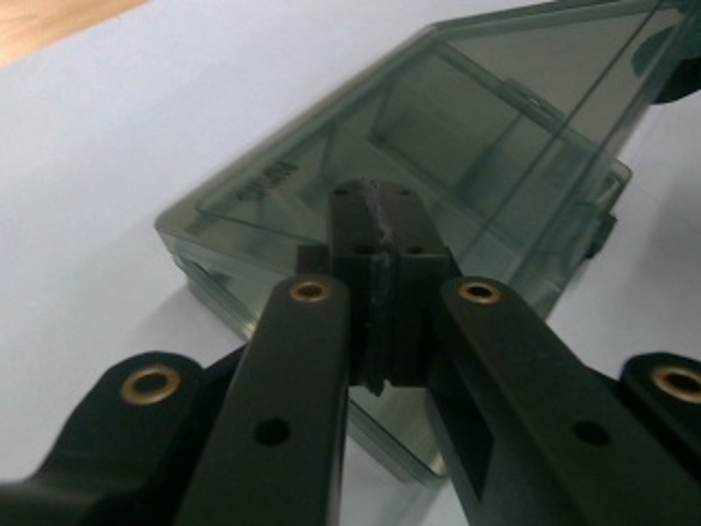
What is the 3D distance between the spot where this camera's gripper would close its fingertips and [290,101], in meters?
0.202

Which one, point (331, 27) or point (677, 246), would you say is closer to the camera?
point (677, 246)

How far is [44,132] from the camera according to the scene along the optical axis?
0.778 ft

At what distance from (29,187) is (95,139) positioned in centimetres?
4.1

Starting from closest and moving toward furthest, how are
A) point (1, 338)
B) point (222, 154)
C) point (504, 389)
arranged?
point (504, 389)
point (1, 338)
point (222, 154)

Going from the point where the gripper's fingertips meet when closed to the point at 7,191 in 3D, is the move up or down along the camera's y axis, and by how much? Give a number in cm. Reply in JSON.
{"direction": "up", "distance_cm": 2.9}

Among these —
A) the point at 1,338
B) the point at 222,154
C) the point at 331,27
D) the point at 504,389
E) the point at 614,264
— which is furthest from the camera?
the point at 331,27

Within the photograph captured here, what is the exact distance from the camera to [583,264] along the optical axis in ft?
0.886

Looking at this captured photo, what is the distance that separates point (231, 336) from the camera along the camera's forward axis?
207 millimetres

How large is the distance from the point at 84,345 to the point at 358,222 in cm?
14.8

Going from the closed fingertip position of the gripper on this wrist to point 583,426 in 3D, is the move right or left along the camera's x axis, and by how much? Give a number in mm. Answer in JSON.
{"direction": "right", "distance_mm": 26}

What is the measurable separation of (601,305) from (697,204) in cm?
12.5

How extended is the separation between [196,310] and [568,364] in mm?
175

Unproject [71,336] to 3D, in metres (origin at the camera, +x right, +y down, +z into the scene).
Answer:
(-0.116, 0.030, 0.192)

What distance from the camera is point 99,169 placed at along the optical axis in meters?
0.233

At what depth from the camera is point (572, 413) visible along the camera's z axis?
5.7 centimetres

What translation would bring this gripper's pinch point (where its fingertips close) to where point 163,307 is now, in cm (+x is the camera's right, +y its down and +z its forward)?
(-8.4, 2.4, 9.9)

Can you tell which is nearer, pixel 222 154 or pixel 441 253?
pixel 441 253

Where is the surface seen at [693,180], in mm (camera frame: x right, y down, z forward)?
(232, -56, 327)

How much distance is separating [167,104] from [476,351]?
0.251 meters

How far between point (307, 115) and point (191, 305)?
133 millimetres

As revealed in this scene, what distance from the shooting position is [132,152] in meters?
0.243

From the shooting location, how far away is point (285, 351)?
68mm

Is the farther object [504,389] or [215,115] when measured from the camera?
[215,115]

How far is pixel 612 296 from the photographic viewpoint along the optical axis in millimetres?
263

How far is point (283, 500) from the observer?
46 millimetres

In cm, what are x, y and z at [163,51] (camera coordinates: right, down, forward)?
(-11.3, -12.7, 28.2)
